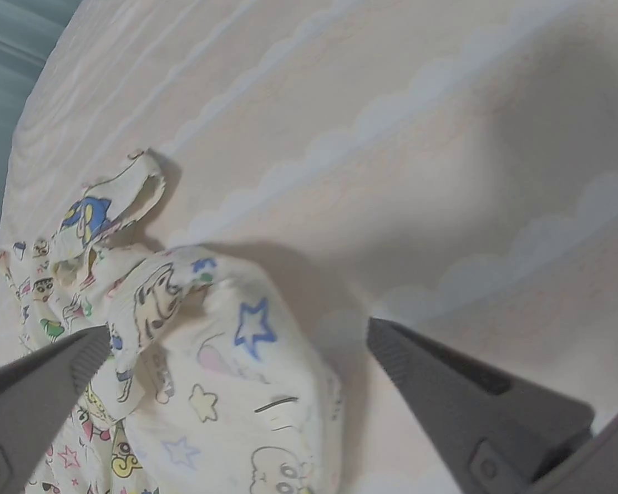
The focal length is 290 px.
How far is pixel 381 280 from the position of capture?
123 mm

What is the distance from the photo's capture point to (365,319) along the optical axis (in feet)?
0.413

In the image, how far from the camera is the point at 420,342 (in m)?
0.082

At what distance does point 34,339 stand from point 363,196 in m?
0.404

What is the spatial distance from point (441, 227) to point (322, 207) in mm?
53

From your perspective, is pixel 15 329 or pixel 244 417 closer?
pixel 244 417

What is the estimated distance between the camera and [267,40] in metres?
0.157

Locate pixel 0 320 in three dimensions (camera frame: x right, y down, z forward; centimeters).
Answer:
(-80.9, 26.1, 50.4)

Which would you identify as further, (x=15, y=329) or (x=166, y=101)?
(x=15, y=329)

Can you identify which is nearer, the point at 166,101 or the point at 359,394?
the point at 359,394

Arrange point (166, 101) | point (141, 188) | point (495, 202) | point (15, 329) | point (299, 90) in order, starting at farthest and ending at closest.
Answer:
point (15, 329)
point (166, 101)
point (141, 188)
point (299, 90)
point (495, 202)

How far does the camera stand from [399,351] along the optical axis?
0.292 ft

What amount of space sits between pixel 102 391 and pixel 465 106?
27.1cm

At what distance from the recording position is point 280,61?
0.151 m

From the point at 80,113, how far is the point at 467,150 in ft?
1.619

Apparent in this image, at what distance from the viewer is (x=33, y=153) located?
47.2cm

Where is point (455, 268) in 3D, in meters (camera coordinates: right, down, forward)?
(0.056, 0.010, 0.111)

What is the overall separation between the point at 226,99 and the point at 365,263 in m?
0.137

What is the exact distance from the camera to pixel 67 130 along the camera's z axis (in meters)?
0.338

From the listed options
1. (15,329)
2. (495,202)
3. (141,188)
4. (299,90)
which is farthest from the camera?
(15,329)

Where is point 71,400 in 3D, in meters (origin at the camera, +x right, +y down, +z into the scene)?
(-0.064, 0.050, 0.063)

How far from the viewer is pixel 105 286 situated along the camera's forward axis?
0.166 metres

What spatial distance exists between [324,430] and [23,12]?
5.284 ft
